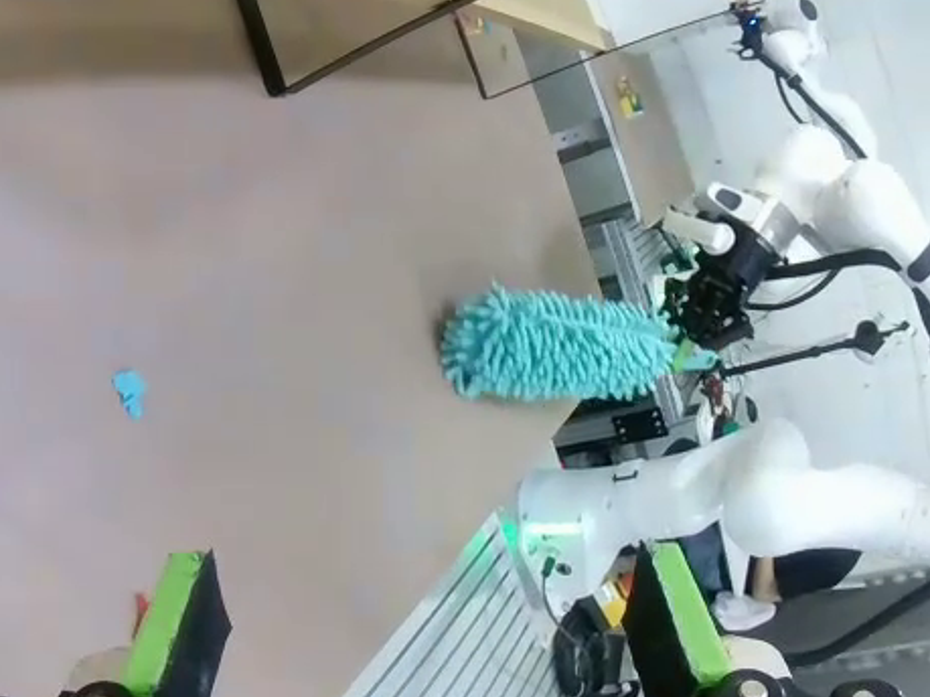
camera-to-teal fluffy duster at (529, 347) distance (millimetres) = 671
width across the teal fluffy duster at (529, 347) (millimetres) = 102
